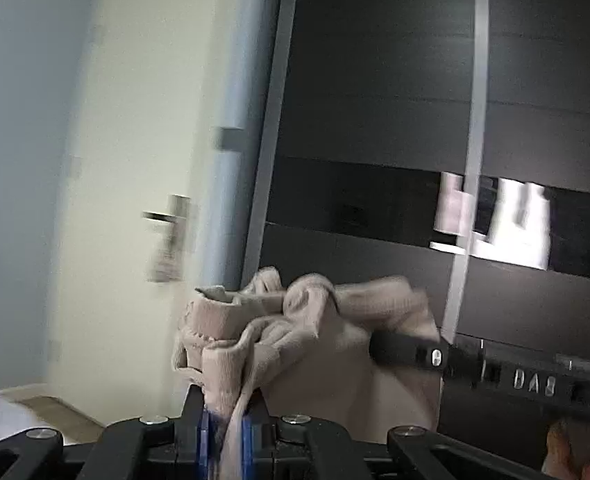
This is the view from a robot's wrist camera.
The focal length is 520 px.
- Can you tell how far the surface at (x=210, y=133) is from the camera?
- around 198.0 cm
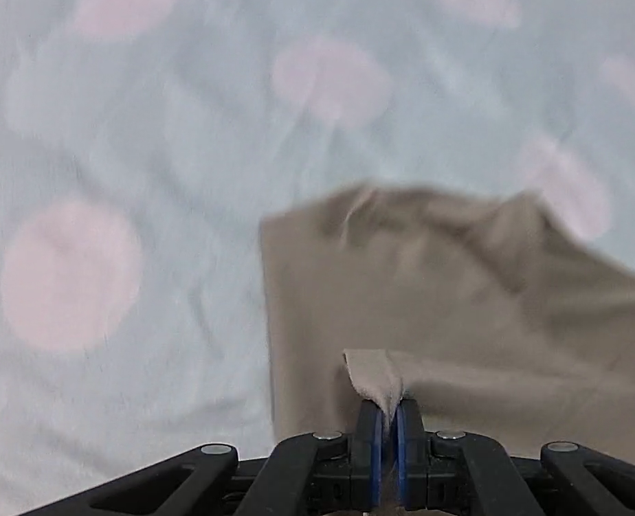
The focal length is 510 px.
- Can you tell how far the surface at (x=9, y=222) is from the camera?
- around 21.0 cm
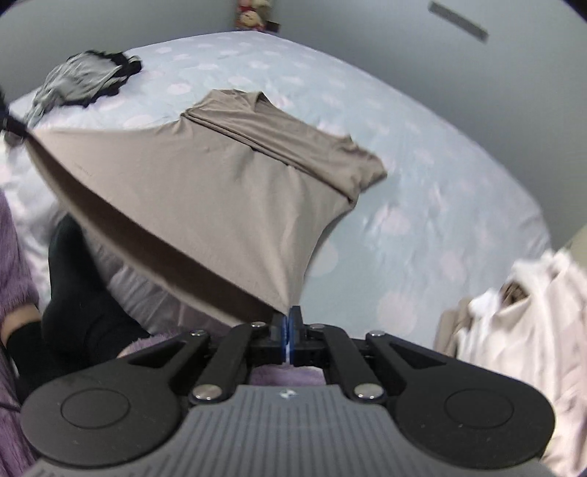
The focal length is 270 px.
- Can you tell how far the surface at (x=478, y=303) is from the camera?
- around 33.6 cm
